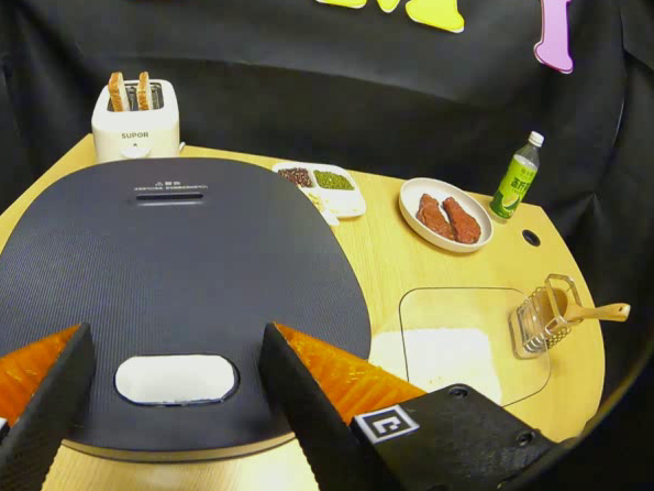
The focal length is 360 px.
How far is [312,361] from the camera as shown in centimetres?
12.3

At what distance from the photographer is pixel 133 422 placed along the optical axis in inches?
4.20

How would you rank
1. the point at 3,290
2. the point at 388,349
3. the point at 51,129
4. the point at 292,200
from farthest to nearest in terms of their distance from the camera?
the point at 51,129 > the point at 388,349 > the point at 292,200 > the point at 3,290

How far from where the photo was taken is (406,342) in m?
0.382

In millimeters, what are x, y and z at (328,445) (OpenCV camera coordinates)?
(7, 64, 86)

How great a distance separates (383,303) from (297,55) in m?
0.537

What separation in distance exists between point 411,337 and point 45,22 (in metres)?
0.912

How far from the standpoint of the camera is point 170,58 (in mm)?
551

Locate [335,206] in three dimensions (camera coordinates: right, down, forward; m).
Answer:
(0.015, -0.070, 0.571)

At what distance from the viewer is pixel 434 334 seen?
1.330 feet

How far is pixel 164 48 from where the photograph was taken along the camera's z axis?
1.747ft

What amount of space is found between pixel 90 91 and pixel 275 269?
0.707m

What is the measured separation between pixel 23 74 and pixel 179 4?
41.5cm

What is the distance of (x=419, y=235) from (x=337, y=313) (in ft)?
1.429

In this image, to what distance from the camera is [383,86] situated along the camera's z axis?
67.9cm

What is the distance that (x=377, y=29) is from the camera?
0.593 metres

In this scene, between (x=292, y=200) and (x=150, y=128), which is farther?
(x=150, y=128)

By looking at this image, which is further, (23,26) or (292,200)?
(23,26)

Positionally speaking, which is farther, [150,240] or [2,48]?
[2,48]

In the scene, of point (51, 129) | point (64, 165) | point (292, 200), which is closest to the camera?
point (292, 200)

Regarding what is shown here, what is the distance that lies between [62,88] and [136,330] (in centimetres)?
75.7

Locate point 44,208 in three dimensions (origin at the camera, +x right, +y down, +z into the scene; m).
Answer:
(-0.166, -0.021, 0.157)

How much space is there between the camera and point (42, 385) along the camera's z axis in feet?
0.241
